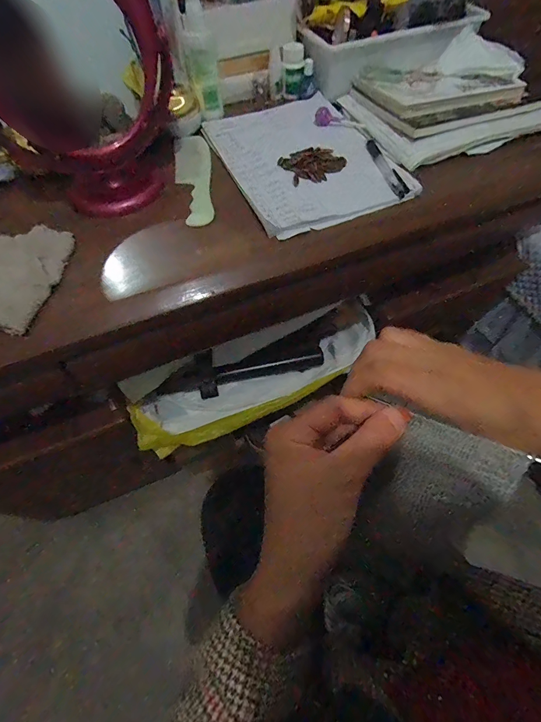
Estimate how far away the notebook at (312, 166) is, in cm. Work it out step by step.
Edges: (203, 125), (421, 191)
Physical span ~ 32.6 cm
Span in the image = sqrt((421 - 203)**2 + (191 - 125)**2) = 228 px
Focal length ~ 360 px
Depth = focal length * physical span / span in the image = 360 * 32.6 / 228 = 51.5 cm
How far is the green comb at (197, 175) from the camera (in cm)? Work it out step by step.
Edges: (191, 136), (196, 227)
Physical span ~ 12.7 cm
Span in the image = sqrt((196 - 191)**2 + (227 - 136)**2) = 91 px
Depth = focal length * physical span / span in the image = 360 * 12.7 / 91 = 50.2 cm
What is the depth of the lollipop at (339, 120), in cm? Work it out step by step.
Edges: (313, 122), (363, 125)
Physical span ~ 7.6 cm
Span in the image = sqrt((363 - 313)**2 + (125 - 122)**2) = 50 px
Depth = focal length * physical span / span in the image = 360 * 7.6 / 50 = 54.7 cm
